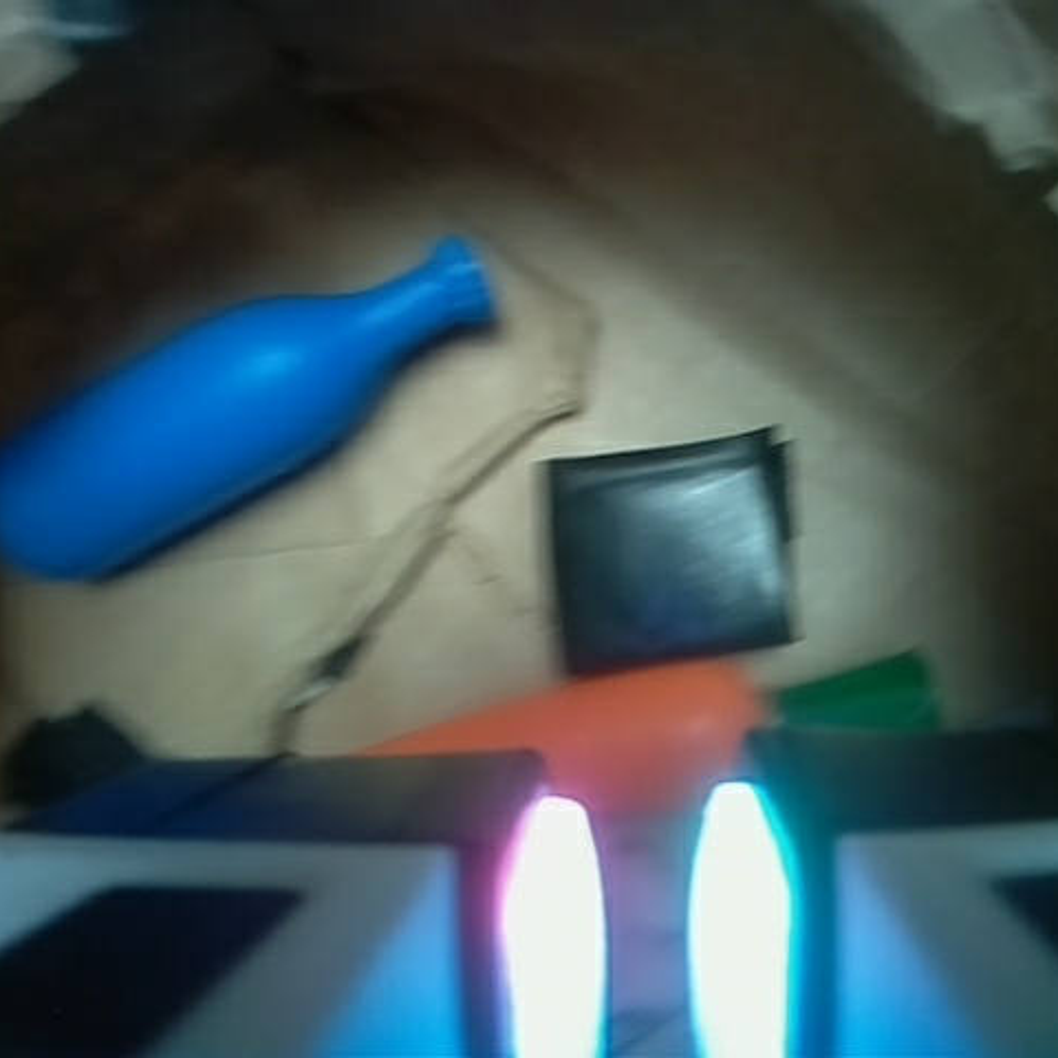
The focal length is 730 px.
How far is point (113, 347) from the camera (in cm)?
16.0
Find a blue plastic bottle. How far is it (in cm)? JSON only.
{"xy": [223, 408], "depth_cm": 14.3}
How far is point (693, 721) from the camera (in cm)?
14.5
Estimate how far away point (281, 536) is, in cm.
15.8
